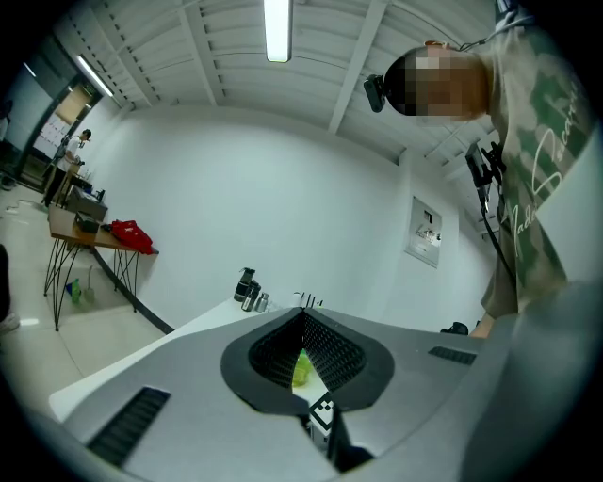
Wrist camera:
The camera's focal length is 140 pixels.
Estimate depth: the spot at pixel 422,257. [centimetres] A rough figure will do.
106

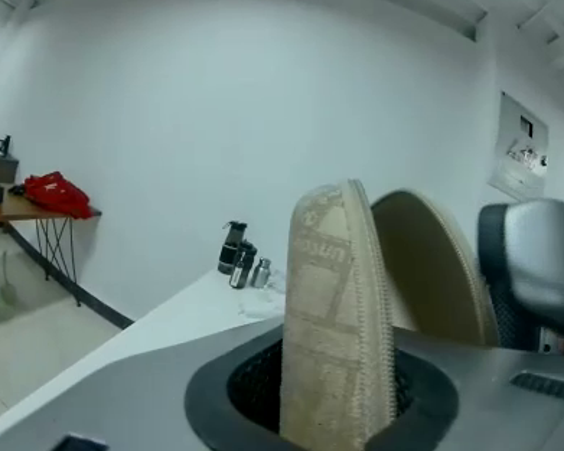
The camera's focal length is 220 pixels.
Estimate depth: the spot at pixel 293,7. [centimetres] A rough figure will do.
102

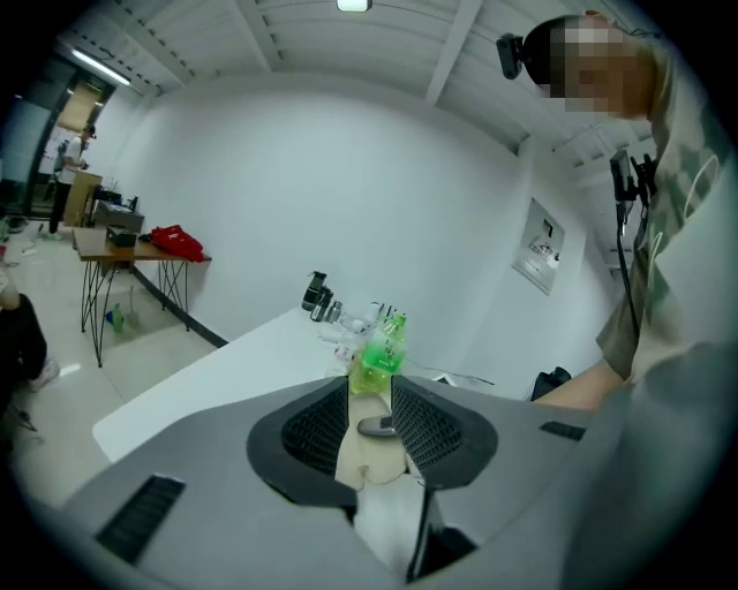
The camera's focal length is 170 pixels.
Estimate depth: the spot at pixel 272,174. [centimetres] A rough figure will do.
109

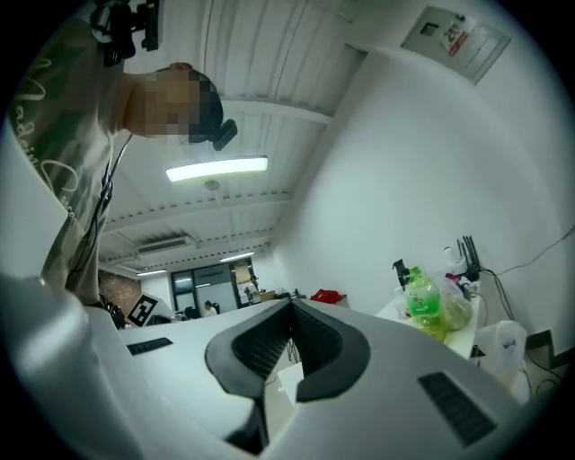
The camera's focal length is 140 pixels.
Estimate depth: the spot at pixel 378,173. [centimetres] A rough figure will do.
105

